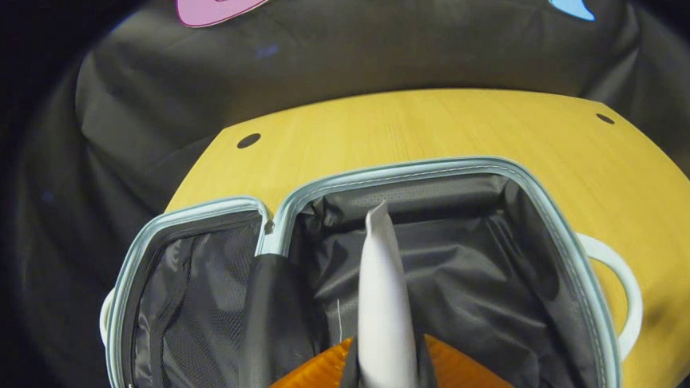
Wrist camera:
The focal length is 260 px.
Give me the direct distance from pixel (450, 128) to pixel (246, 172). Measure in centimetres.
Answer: 37.1 cm
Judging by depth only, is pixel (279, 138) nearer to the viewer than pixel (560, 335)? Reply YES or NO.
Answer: NO
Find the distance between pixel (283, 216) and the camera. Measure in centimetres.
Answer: 22.0 cm
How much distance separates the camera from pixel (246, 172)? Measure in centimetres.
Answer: 44.5 cm
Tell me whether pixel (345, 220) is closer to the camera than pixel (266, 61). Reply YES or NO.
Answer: YES
